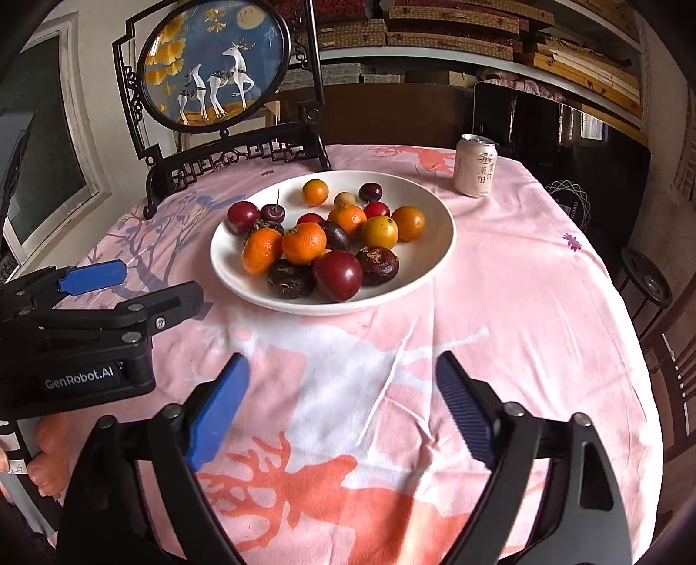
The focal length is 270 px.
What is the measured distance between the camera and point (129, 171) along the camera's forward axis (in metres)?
0.96

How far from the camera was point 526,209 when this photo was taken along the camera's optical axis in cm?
32.6

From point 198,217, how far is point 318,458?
0.39 meters

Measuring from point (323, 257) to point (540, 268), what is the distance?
232 mm

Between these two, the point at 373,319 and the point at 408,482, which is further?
the point at 373,319

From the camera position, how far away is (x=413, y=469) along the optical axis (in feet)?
0.43

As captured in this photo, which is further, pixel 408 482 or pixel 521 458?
pixel 408 482

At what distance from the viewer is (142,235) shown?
1.230 feet

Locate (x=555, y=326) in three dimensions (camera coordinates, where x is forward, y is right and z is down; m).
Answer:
(0.185, 0.191, 0.038)

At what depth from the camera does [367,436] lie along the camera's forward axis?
0.490 ft

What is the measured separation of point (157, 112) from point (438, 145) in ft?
3.29

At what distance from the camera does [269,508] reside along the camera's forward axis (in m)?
0.11

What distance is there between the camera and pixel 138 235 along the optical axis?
1.247 feet

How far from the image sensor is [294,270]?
22.3 cm

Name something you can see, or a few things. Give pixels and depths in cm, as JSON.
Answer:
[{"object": "white plate", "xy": [435, 213], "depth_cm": 28.0}, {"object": "drink can", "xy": [475, 165], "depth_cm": 32.8}]

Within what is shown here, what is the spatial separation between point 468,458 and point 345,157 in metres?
0.55

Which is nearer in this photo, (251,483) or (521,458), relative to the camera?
(521,458)

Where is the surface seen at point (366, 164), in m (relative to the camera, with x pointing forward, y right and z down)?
(0.475, 0.042, -0.229)
